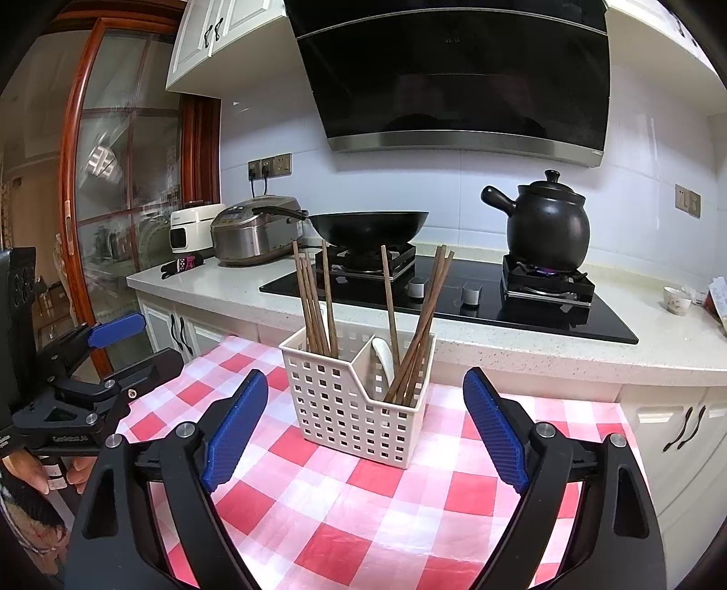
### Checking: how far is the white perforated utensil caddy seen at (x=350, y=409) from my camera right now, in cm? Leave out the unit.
27.3

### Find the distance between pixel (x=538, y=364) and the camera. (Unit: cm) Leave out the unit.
34.1

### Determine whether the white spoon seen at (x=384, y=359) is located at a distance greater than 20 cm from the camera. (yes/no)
yes

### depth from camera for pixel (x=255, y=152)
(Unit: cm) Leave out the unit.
109.4

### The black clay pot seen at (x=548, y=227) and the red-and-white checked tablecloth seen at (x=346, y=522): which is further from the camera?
black clay pot

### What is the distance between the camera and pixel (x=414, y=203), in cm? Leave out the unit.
91.8

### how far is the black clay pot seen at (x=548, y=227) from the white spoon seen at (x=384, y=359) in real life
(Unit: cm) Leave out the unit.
44.3

